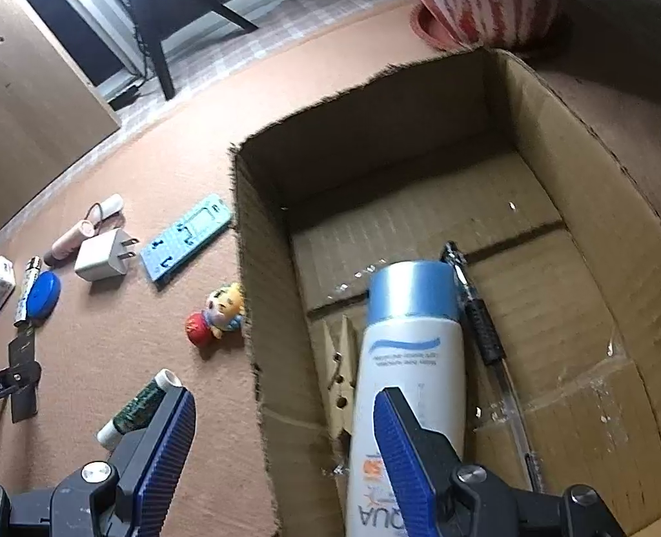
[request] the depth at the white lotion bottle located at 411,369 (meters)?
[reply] ~0.155 meters.
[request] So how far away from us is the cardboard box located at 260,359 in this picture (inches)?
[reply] ~5.9 inches.
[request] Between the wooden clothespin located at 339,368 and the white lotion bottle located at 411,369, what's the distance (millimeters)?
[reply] ~43 millimeters.
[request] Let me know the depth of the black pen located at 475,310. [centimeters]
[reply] ~17.7 centimeters.
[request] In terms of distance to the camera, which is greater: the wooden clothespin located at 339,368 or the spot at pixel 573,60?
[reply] The spot at pixel 573,60.
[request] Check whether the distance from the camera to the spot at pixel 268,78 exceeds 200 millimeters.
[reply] Yes.
